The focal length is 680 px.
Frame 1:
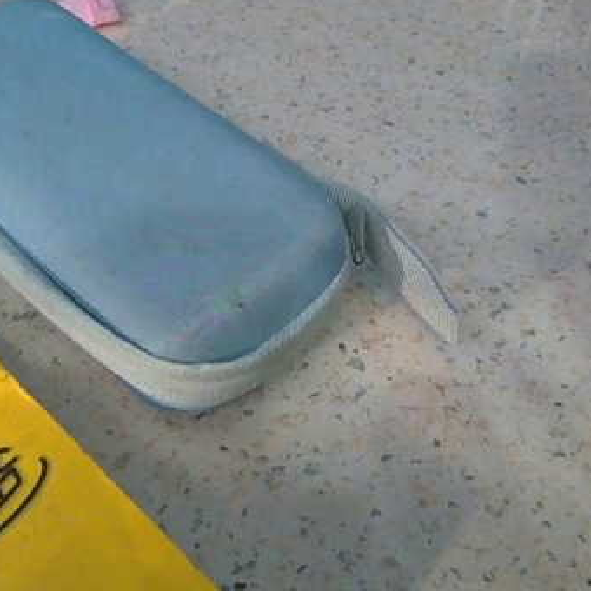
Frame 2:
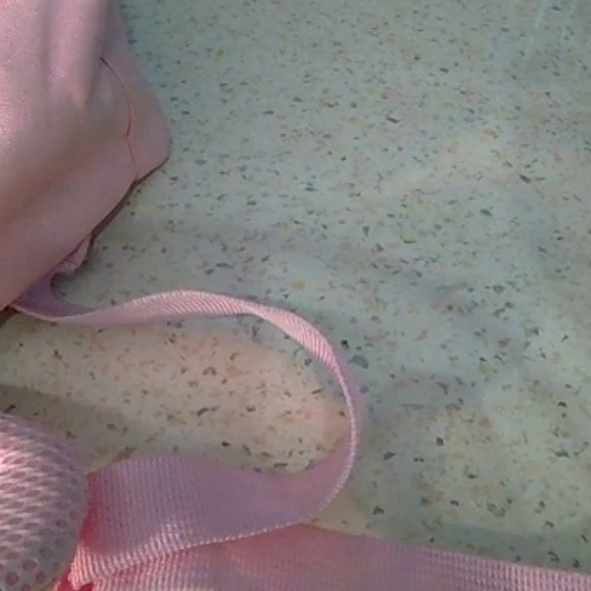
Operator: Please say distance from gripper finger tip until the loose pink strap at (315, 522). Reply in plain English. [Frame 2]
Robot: It's 3.2 inches.
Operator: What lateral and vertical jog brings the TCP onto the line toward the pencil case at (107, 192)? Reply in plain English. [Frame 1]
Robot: Move 2.2 inches to the left and 0.1 inches up.
